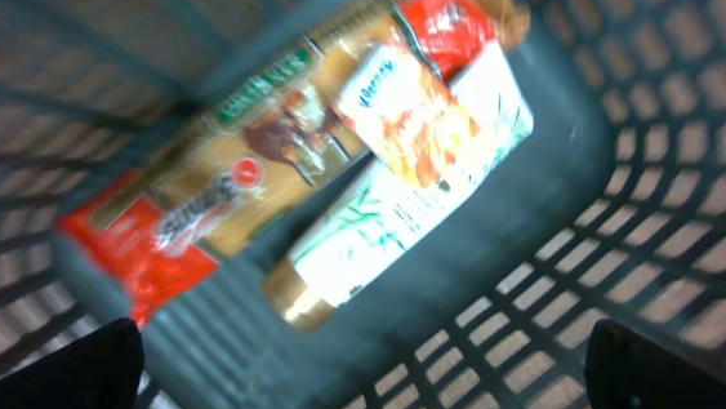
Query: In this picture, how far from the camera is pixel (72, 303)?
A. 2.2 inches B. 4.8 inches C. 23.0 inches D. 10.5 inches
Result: D
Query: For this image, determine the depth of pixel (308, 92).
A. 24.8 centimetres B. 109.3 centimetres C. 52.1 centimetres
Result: A
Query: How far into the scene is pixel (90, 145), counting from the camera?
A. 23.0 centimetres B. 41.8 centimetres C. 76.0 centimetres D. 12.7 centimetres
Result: A
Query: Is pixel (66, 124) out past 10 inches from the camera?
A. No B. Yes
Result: A
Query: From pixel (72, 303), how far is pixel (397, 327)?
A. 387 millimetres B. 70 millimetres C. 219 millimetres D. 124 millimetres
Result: C
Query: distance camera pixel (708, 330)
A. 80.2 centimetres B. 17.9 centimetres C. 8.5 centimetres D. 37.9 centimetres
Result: B
